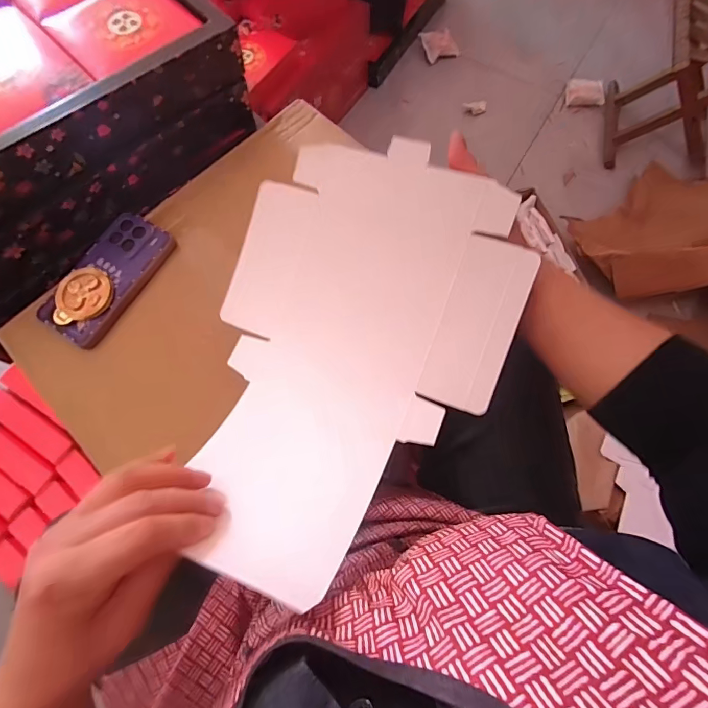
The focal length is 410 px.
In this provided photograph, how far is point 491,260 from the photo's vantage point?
305mm

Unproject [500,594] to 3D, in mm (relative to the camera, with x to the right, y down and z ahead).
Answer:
(65, 106, 180)

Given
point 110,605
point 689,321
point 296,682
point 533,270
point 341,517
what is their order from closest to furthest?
point 296,682
point 110,605
point 341,517
point 533,270
point 689,321

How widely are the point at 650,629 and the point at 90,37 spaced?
65.3 centimetres

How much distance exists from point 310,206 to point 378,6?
1.010m

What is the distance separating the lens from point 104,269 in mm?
438

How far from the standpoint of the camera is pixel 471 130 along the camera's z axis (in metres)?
1.112

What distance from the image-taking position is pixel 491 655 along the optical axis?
0.159 metres

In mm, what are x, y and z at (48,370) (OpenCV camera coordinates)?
(-309, 17, 412)

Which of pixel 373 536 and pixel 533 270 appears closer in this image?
pixel 533 270

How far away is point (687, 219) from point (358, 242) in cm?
100.2

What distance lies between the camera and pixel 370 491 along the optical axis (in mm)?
278

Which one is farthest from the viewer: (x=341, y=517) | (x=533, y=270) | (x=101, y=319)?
(x=101, y=319)

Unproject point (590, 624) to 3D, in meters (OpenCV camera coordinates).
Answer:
(0.090, 0.102, 0.154)

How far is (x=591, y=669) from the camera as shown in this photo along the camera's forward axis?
5.63 inches

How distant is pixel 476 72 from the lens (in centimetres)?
110.0

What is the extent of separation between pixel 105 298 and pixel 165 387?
111 mm

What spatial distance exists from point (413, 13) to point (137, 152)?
1.131 m

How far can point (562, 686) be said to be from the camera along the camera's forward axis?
14.2cm

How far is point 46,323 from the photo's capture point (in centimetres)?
42.5

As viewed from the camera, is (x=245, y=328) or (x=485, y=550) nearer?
(x=485, y=550)

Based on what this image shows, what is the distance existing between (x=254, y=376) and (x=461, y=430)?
0.211 m

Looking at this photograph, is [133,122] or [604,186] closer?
[133,122]
